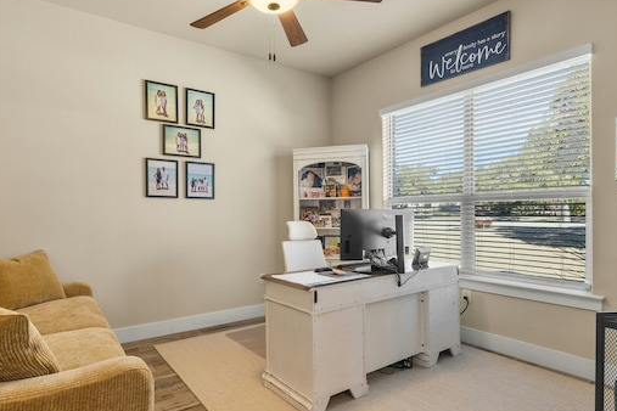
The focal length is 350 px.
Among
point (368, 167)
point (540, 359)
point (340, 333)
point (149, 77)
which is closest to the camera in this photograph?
point (340, 333)

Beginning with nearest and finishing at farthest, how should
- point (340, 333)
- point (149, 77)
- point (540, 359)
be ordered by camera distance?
point (340, 333), point (540, 359), point (149, 77)

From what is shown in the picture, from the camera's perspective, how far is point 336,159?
4113 millimetres

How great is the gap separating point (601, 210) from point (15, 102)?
14.9 ft

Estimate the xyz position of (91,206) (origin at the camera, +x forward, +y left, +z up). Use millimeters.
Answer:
(3022, 1988, -6)

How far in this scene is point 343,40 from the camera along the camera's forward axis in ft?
12.3

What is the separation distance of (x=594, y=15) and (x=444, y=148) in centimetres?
137

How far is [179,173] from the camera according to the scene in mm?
3524

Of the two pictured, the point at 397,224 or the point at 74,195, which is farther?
the point at 74,195

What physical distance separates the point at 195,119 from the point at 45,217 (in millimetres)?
1669

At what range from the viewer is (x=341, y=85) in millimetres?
4665

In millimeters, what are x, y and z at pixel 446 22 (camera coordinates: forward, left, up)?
(3471, -1286, 1728)

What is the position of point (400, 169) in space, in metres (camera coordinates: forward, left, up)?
(3.97, -1.02, 0.39)

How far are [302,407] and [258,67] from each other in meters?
3.62

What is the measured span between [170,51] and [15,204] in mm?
2040

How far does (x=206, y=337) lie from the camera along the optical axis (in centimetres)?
331

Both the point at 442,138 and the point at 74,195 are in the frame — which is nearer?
the point at 74,195

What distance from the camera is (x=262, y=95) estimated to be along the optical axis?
13.7 feet

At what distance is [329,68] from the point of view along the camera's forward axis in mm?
4504

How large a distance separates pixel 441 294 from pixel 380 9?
8.22ft

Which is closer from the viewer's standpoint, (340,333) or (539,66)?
(340,333)

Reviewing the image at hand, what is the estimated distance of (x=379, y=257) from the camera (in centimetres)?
262

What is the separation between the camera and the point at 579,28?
8.90ft
